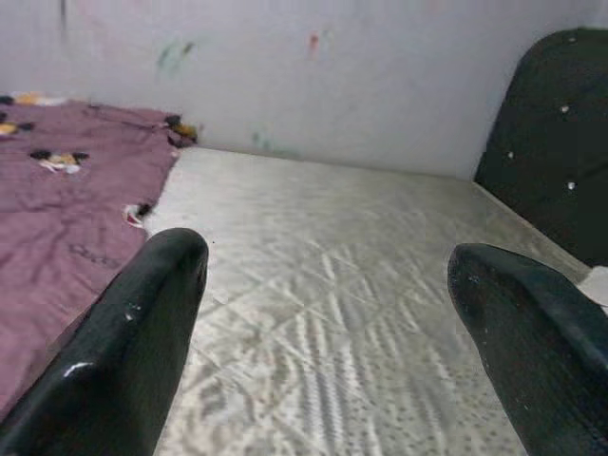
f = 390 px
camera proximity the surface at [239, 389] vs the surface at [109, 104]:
The surface at [239, 389].
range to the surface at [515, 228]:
112.8 cm.
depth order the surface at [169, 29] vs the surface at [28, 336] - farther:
The surface at [169, 29].
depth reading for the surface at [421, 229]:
101.5 cm.
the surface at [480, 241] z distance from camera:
101.5 cm.
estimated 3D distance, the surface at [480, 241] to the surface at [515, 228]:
19.4 cm.
